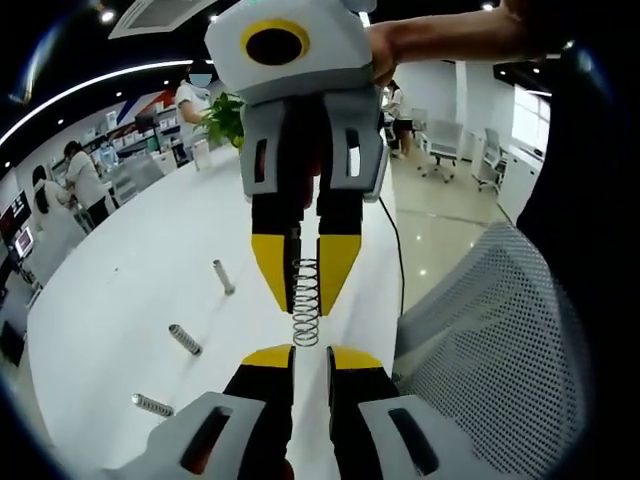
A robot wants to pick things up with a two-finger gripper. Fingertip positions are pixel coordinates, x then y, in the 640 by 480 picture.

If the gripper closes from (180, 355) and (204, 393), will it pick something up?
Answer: No

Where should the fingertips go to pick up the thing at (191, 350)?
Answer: [[186, 329], [186, 353]]

